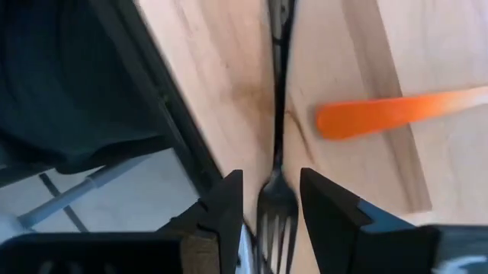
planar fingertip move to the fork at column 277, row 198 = 0 inches to the right / 1 inch down
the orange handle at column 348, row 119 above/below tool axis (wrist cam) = 1 inch up
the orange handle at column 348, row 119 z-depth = 4 inches
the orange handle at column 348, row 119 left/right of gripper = right
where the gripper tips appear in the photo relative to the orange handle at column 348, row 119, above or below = below
